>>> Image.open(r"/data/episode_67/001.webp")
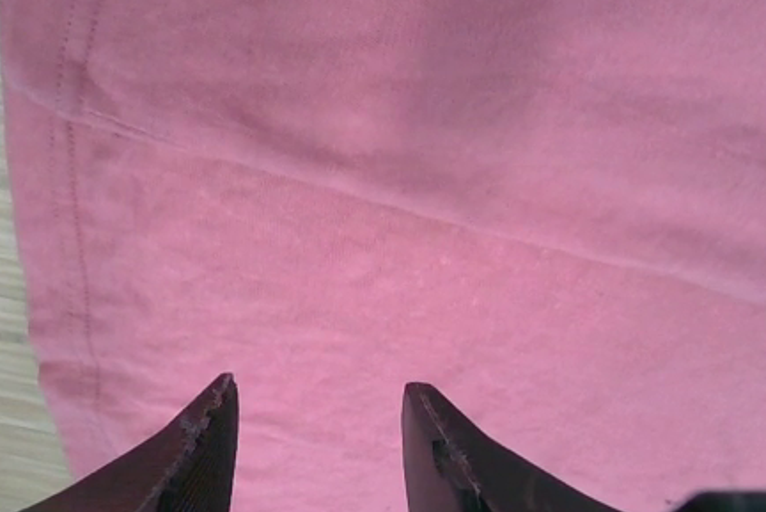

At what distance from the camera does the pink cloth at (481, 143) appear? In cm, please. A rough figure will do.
19 cm.

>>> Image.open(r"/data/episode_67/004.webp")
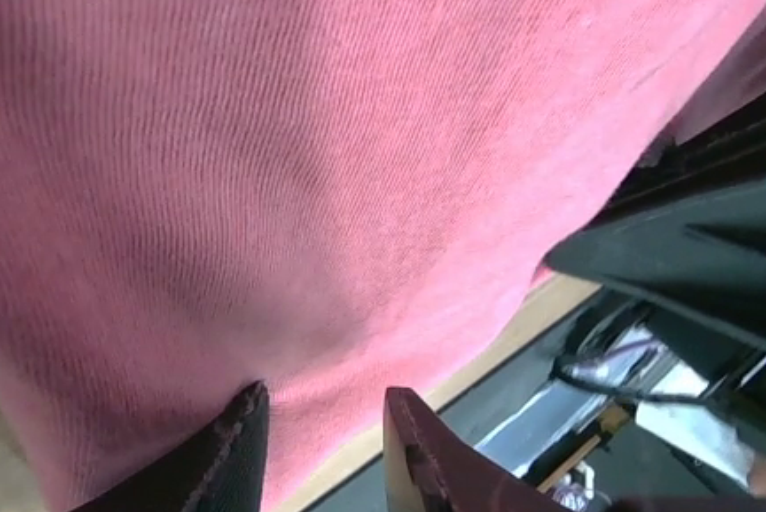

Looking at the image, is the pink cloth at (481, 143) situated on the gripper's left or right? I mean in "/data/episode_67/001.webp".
Right.

